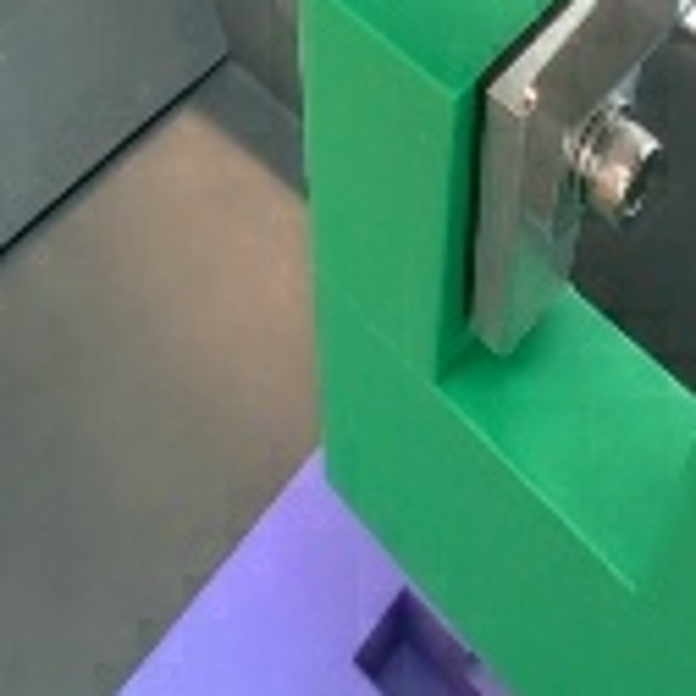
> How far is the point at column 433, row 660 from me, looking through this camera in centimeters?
37.9 cm.
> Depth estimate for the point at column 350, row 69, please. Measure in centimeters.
12.4 cm.
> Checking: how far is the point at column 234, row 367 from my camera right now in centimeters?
48.1 cm.
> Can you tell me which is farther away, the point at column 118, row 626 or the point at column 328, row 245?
The point at column 118, row 626.
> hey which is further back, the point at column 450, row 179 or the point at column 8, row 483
The point at column 8, row 483.
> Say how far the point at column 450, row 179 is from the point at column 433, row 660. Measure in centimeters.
28.8 cm.
